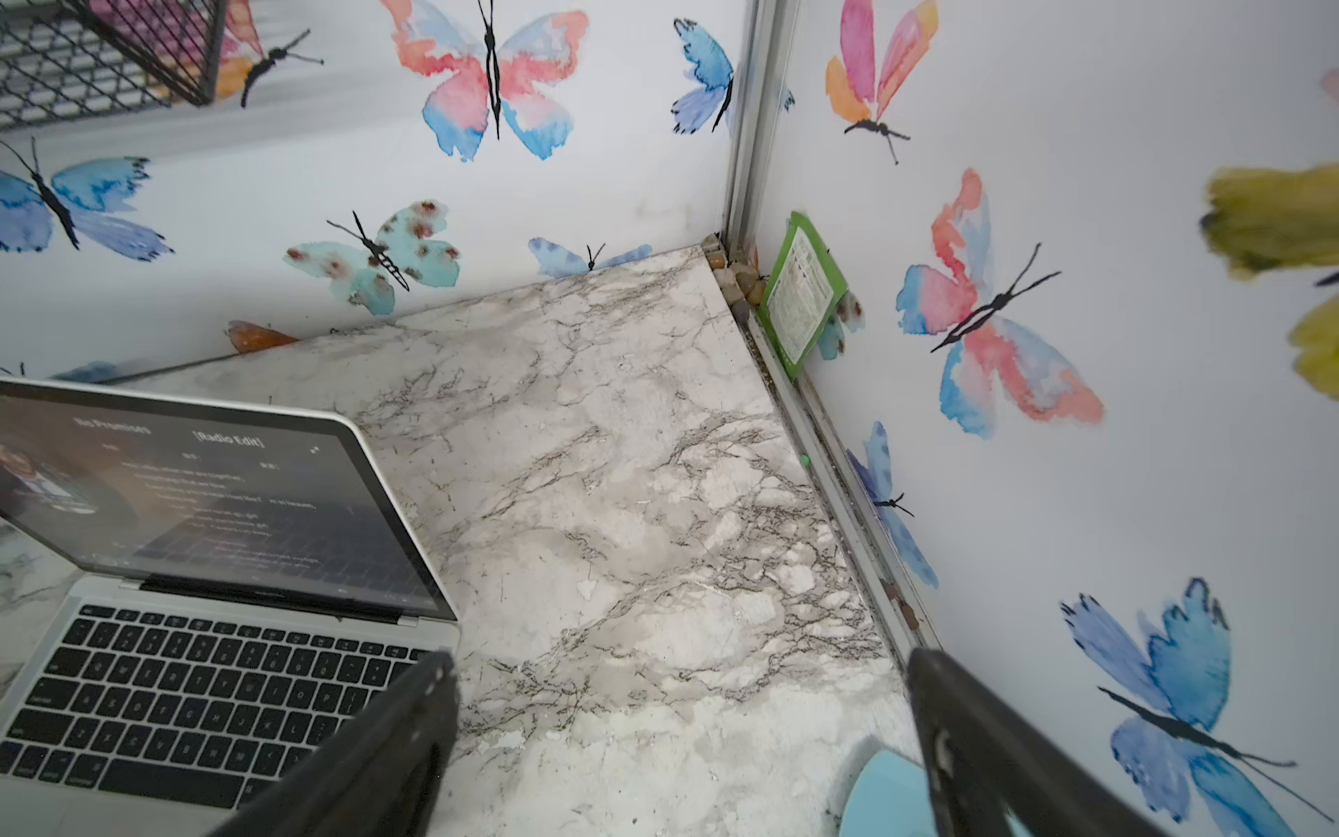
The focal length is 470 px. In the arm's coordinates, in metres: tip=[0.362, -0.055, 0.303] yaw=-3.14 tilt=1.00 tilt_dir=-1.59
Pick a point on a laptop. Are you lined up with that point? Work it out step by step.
Laptop: pixel (217, 653)
Where the gripper would land if lowered vertically: (663, 705)
Offset right in the image ≈ -0.332 m
Offset up in the image ≈ 0.028 m
Image right, in the arm's axes = (cos(yaw), sin(yaw)) = (cos(-3.14), sin(-3.14)) = (-1.000, -0.002)
Image up, in the arm's axes = (-sin(yaw), cos(yaw)) = (0.002, -1.000)
Move = offset right · image right + offset up · image up = -0.332 · (-1.000, -0.002) + 0.028 · (0.002, -1.000) = (0.332, -0.027) m
New position = tip + move = (0.362, -0.055) + (0.332, -0.027) = (0.694, -0.082) m
Length of the move = √(0.332² + (-0.027)²) = 0.333 m
Lined up (within 0.02 m)? 0.333 ≥ 0.02, so no
